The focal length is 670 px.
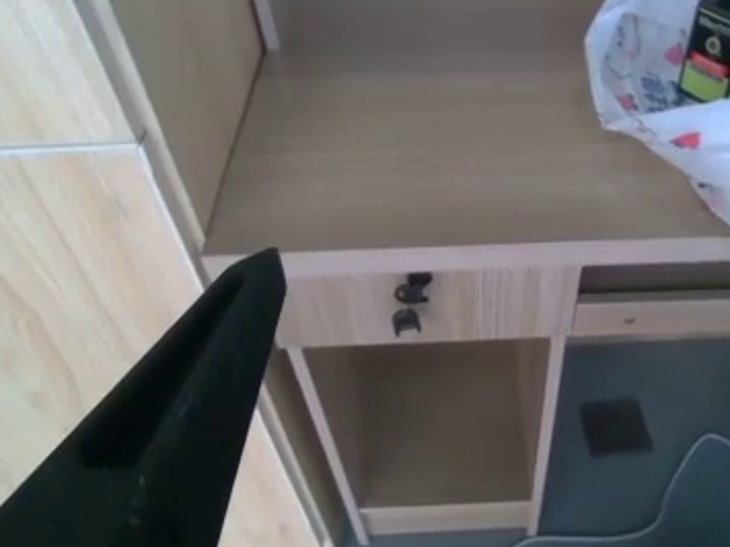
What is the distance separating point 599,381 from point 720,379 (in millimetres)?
227

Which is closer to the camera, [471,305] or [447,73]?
[471,305]

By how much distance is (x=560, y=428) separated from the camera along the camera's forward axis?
45.08 inches

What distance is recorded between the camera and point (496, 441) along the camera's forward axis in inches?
40.46

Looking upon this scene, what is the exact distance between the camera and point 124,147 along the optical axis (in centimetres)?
50.9

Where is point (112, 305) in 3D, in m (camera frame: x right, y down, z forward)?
(-0.215, 0.029, 0.625)

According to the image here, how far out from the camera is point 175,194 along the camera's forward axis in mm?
557

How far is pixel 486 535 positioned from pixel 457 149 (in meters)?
0.679

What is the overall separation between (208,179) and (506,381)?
0.655 m

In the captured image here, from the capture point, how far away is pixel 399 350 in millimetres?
1150

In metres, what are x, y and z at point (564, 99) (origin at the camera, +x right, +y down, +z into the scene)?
(0.204, -0.178, 0.679)

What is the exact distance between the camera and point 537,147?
63.4 centimetres

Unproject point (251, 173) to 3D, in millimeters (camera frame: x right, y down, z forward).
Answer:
(-101, -90, 646)

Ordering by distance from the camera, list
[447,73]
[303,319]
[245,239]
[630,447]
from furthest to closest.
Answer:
[630,447] > [447,73] > [303,319] > [245,239]

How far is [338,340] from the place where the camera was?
670mm

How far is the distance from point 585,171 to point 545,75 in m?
0.157

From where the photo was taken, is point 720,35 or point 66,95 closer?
point 66,95

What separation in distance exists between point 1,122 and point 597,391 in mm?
998

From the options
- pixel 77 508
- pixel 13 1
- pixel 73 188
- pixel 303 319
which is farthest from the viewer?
pixel 303 319

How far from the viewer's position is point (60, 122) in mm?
499

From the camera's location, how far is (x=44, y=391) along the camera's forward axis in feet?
2.350

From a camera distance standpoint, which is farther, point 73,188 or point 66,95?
point 73,188

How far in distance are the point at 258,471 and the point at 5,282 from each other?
0.357m
